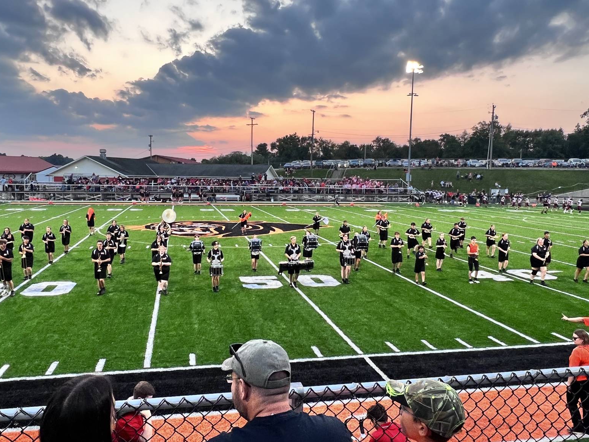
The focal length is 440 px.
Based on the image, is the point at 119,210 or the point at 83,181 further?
the point at 83,181

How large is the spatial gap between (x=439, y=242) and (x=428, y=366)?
9477 millimetres

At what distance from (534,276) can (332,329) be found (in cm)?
909

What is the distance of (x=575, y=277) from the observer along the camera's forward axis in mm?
15753

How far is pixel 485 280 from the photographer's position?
1574 cm

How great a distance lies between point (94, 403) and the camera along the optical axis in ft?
6.02

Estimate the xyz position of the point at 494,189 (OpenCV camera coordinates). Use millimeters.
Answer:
(27904, -4396, 62194)

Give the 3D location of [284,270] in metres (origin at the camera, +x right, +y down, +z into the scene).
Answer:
(-0.34, 1.64, 14.82)

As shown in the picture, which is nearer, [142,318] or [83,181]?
[142,318]

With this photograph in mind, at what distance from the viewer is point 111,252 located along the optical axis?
555 inches

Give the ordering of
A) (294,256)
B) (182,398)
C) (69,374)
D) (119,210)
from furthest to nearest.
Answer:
1. (119,210)
2. (294,256)
3. (69,374)
4. (182,398)

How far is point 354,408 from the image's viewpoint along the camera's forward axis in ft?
23.2

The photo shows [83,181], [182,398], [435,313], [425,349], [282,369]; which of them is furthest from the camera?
[83,181]

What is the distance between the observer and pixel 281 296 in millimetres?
13177

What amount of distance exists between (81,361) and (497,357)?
27.1ft

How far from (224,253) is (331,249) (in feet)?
16.9

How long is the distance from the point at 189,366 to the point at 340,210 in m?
32.3

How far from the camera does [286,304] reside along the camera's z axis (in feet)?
40.9

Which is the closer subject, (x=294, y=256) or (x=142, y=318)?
(x=142, y=318)

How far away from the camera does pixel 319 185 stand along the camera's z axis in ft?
186

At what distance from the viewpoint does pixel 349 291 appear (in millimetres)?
14030

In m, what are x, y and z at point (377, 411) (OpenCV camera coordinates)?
(0.77, 1.76, 4.19)

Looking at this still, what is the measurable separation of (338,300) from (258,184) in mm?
41926
